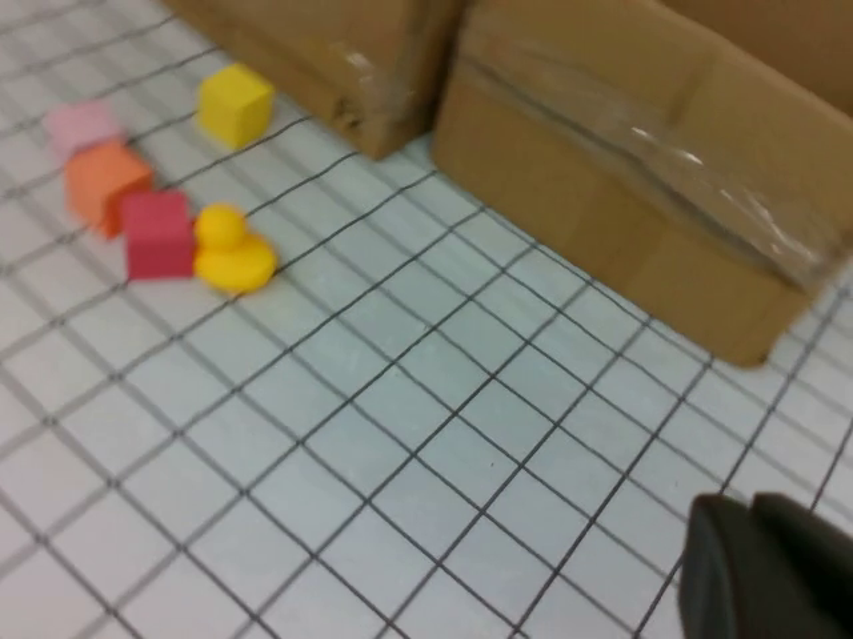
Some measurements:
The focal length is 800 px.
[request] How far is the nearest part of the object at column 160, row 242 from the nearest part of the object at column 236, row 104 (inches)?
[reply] 3.5 in
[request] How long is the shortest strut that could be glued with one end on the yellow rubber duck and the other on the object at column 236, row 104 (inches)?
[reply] 3.8 in
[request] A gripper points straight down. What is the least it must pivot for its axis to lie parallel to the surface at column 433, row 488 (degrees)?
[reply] 90°
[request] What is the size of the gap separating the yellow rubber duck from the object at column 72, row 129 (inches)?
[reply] 3.0 in
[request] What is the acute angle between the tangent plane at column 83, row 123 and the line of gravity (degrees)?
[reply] 85°
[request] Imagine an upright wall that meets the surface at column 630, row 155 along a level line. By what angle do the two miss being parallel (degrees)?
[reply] 10°
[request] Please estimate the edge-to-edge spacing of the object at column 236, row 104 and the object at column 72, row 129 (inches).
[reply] 2.5 in
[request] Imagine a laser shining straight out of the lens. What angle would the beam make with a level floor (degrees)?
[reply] 48°
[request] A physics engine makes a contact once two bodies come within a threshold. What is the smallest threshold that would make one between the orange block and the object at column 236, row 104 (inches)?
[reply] 3.1 in
